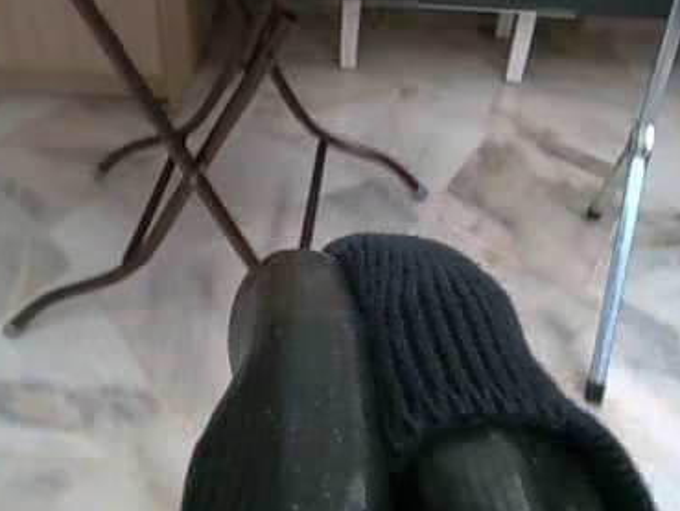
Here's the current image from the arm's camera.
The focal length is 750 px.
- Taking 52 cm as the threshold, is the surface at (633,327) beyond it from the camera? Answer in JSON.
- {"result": true}
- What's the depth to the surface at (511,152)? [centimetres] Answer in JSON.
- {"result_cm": 152.3}
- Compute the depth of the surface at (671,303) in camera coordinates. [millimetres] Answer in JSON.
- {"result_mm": 1223}
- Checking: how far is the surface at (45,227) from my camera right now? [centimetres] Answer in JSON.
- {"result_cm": 127.3}
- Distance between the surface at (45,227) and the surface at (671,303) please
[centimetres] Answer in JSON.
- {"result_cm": 104.8}
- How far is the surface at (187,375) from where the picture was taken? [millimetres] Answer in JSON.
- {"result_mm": 1055}
